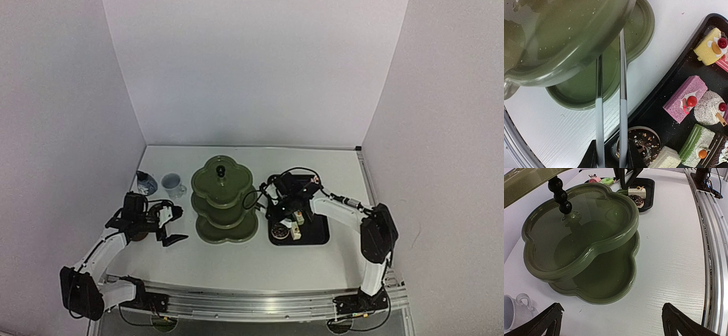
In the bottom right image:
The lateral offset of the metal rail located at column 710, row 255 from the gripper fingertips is 270 millimetres to the right.
